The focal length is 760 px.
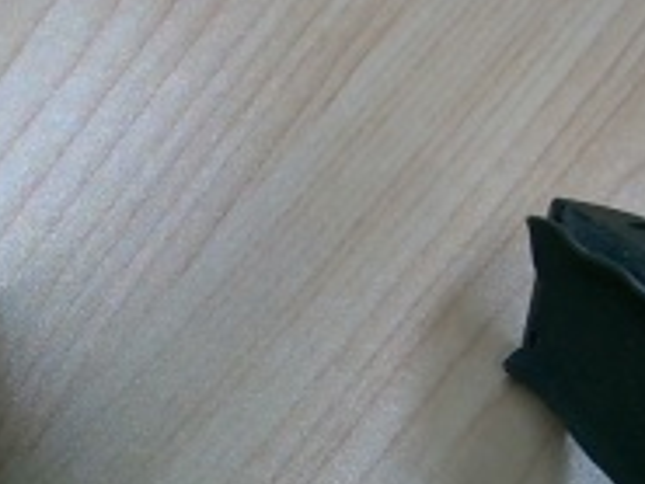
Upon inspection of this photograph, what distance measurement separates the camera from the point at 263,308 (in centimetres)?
10.3

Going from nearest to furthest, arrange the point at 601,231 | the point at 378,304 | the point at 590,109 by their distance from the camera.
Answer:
the point at 601,231 < the point at 378,304 < the point at 590,109

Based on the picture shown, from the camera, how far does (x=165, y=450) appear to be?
92mm

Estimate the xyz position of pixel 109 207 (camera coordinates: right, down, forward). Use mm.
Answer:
(-31, -5, 106)

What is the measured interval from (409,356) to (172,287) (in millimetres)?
33

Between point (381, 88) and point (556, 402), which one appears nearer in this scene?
point (556, 402)

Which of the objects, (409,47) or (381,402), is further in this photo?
(409,47)

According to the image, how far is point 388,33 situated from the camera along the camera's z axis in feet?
0.42

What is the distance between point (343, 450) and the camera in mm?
96

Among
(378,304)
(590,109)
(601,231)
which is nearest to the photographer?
(601,231)

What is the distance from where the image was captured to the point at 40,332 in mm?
96

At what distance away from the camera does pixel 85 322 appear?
98 millimetres

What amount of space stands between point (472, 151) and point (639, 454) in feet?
0.18

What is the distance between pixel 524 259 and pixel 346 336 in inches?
1.13

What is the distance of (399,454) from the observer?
9.7 centimetres

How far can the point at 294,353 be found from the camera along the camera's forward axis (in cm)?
10.1

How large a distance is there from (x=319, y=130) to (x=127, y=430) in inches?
2.11

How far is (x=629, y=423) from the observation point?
0.08 m

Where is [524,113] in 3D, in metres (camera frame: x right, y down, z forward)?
(0.031, -0.020, 0.125)

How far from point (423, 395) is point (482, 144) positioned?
42 mm

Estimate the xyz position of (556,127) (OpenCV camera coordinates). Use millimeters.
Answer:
(35, -18, 125)

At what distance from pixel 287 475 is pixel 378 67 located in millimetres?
66
